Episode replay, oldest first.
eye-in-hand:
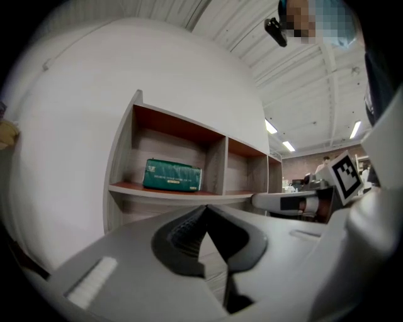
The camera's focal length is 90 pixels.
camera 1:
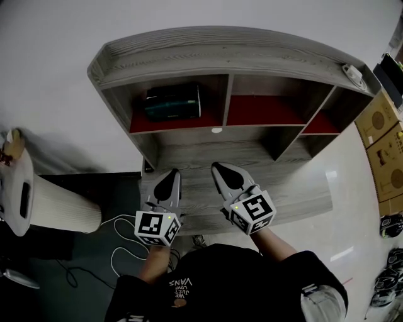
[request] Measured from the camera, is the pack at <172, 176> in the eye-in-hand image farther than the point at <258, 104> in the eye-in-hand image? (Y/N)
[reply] N.
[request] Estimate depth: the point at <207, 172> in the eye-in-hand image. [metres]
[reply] 0.386 m.
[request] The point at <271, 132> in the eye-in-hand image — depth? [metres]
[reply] 2.355 m.
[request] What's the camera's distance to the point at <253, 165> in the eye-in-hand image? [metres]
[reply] 0.526 m.
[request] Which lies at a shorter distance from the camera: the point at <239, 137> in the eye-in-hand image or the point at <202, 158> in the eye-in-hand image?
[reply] The point at <202, 158> in the eye-in-hand image.
